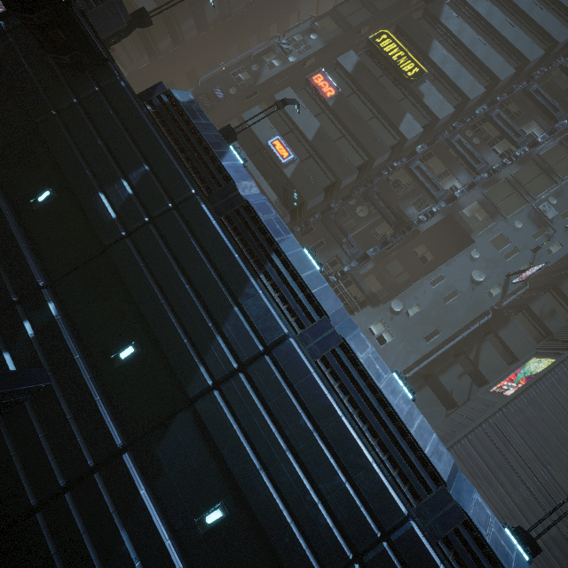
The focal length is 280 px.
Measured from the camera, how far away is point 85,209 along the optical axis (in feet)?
33.0

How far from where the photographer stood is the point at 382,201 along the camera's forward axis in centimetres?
2161

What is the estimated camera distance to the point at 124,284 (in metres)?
9.67

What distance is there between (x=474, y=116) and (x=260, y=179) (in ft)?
60.5

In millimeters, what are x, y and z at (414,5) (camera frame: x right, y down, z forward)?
(12388, -26329, 26875)

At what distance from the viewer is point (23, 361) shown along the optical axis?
29.7 ft

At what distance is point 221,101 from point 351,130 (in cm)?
1127

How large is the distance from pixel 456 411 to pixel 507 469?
4.11m

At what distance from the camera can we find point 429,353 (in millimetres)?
23078

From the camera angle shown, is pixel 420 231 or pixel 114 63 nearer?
pixel 114 63

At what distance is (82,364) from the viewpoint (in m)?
9.05

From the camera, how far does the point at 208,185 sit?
10.7 m

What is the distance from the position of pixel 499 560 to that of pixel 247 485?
7.44 metres

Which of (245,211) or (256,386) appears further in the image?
(245,211)

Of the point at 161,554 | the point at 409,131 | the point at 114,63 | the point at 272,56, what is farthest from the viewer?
the point at 272,56

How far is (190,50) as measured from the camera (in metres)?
31.9

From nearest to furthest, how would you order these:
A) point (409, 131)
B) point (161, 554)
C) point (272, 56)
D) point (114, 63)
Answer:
point (161, 554), point (114, 63), point (409, 131), point (272, 56)

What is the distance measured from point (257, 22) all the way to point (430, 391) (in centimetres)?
4331

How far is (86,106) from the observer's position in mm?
10914

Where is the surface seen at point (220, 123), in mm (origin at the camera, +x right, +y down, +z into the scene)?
(-5645, -14251, 25266)

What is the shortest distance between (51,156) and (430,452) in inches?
662

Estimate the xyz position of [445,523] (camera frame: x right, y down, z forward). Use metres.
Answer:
(4.66, 6.88, 8.17)
